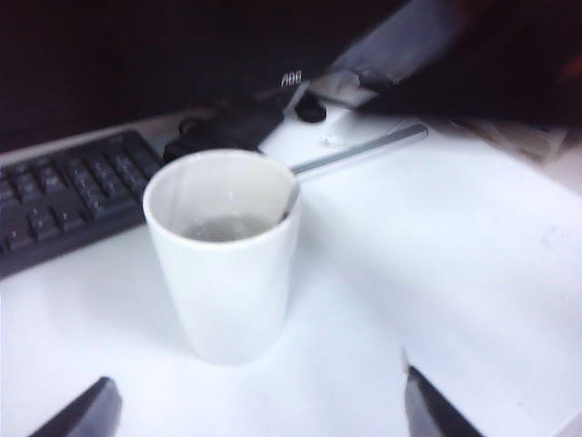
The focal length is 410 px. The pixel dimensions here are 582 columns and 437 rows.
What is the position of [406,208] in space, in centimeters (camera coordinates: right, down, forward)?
(10.6, -1.1, 40.8)

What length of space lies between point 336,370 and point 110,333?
0.520 feet

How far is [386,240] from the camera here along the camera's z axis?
0.372 m

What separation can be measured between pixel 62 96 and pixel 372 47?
236 millimetres

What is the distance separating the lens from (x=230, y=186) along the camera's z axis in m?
0.258

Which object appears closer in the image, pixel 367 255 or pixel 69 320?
pixel 69 320

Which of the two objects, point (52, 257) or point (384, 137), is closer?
point (52, 257)

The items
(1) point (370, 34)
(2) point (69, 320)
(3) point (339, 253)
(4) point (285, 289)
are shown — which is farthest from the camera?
(3) point (339, 253)

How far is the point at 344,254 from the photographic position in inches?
14.08

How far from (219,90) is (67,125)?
0.421ft

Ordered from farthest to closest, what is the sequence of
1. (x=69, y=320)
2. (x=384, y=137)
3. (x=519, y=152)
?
(x=519, y=152) > (x=384, y=137) > (x=69, y=320)

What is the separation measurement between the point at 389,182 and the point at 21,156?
373mm

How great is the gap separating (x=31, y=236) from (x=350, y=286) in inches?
9.77

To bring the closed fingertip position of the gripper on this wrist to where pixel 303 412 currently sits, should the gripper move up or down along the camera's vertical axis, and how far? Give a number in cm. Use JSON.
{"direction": "down", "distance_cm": 8.1}

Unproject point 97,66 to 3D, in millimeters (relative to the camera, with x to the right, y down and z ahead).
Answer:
(-150, -114, 311)

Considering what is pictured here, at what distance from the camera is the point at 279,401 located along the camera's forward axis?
26.0 cm

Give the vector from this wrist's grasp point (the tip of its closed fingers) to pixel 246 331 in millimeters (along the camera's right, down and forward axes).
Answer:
(-22, 29, 153)

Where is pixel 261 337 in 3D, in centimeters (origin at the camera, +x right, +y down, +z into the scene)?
(-2.4, 7.5, 26.2)

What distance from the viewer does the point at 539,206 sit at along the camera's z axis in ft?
1.384

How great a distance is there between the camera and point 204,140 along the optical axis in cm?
41.2

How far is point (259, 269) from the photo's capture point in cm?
20.8

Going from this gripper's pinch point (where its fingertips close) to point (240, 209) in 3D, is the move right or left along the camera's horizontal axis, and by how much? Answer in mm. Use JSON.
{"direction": "left", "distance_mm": 28}

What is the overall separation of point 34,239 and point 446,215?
356 millimetres

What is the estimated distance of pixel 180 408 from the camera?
9.97 inches

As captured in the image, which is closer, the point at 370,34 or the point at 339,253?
the point at 370,34

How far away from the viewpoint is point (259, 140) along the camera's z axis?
463 millimetres

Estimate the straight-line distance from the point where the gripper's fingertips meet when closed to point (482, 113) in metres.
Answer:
0.127
